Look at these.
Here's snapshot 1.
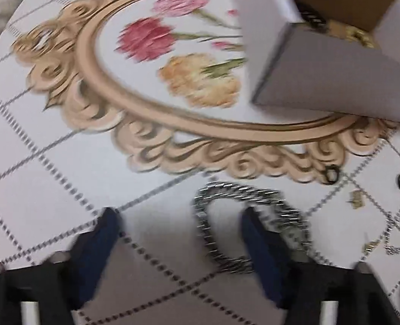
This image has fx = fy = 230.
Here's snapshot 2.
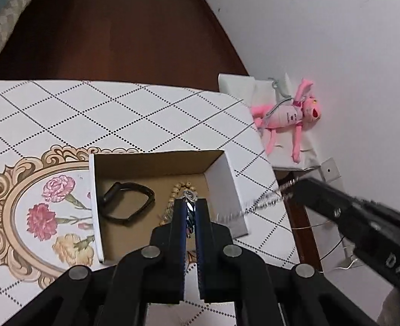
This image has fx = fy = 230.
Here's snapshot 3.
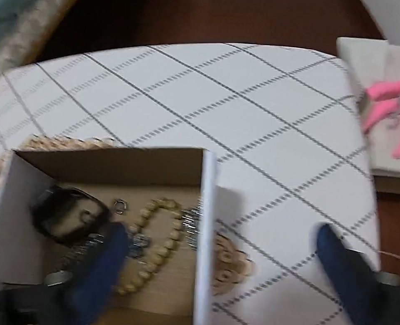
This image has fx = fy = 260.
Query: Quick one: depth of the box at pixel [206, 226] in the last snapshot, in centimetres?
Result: 13.8
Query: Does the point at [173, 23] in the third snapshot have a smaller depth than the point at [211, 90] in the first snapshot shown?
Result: No.
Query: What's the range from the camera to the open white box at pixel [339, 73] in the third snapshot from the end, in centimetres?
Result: 10.4
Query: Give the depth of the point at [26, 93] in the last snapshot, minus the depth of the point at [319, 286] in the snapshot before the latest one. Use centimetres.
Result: 24.2
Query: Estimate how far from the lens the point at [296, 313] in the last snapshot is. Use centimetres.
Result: 16.9
